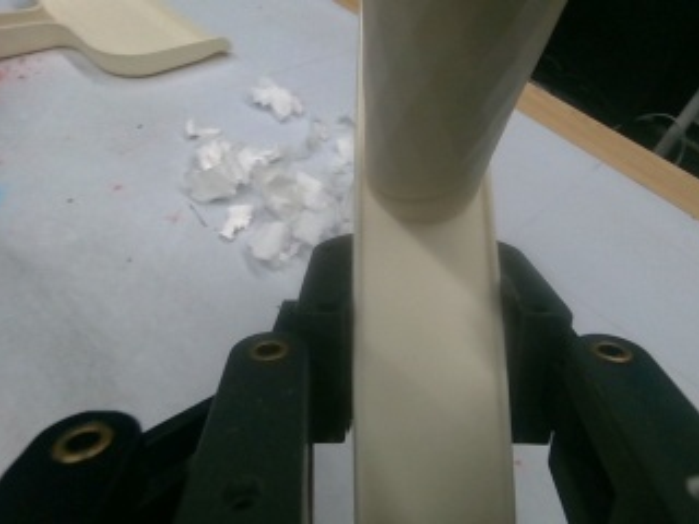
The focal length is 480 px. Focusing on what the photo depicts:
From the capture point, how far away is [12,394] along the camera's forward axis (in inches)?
8.09

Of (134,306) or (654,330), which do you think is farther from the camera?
(654,330)

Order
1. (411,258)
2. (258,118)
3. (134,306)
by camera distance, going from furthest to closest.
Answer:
(258,118) → (134,306) → (411,258)

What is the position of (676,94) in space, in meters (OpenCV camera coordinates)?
(1.004, -0.514, 1.396)

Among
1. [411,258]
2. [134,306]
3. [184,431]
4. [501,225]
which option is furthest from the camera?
[501,225]

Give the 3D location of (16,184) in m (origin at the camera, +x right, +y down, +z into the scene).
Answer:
(-0.192, -0.045, 0.283)

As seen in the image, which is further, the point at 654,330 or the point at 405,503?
the point at 654,330

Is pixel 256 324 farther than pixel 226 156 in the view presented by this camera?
No

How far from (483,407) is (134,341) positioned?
7.62 inches

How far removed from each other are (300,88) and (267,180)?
0.391ft

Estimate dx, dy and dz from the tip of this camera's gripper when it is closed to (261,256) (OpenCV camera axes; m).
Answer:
(-0.063, -0.010, 0.154)

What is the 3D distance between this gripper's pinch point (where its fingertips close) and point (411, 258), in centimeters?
2.2

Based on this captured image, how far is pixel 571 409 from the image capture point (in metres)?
0.069

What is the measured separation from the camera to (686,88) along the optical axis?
1359 millimetres

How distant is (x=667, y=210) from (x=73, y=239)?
399 millimetres

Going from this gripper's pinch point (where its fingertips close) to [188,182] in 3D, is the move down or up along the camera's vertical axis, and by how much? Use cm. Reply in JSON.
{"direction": "up", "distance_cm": 5.6}

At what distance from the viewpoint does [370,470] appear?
0.076 m

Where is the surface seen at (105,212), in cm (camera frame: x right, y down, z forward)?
(-13.8, -2.8, 27.7)

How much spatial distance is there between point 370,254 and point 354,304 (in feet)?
0.035

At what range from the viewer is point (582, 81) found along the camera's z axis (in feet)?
5.535

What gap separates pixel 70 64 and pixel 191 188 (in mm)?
171

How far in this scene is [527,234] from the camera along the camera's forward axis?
12.17 inches

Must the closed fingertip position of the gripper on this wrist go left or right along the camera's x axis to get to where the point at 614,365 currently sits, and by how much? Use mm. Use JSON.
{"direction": "right", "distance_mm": 23}

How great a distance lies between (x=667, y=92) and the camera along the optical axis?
1418 millimetres

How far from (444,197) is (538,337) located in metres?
0.032

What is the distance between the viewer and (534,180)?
0.350 metres

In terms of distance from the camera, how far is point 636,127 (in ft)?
5.075
